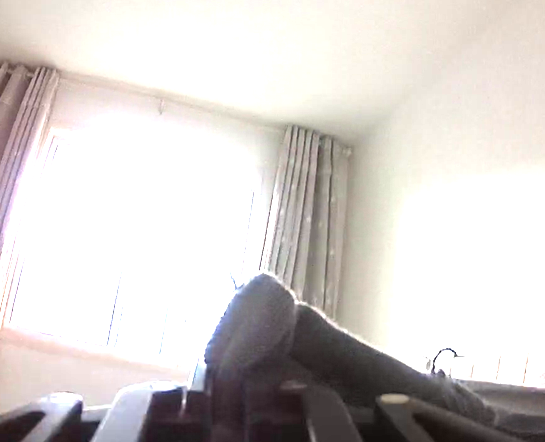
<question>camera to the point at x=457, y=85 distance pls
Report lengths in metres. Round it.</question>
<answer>2.2 m.</answer>
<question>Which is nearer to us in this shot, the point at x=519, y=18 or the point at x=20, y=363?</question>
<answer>The point at x=519, y=18.</answer>
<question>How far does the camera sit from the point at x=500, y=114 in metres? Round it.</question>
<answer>1.9 m.</answer>
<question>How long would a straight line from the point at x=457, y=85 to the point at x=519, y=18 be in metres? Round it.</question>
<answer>0.5 m.</answer>
